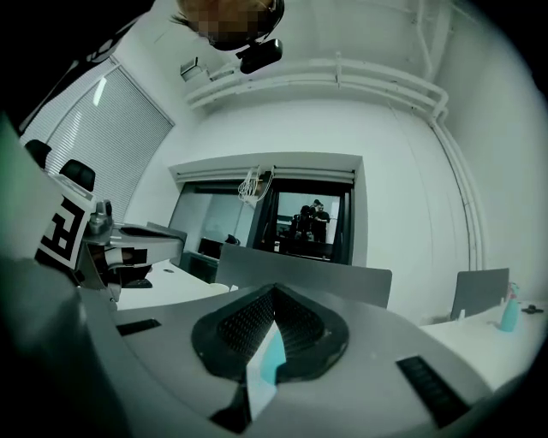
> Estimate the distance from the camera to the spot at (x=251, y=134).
1.10 meters.
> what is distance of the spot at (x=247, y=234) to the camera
1.28 meters.
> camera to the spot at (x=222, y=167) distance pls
1.23 meters.
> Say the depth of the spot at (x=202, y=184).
1.62 meters.
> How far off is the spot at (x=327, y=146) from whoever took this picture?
0.87 meters.
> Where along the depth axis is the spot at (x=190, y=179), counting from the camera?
1.41 meters.
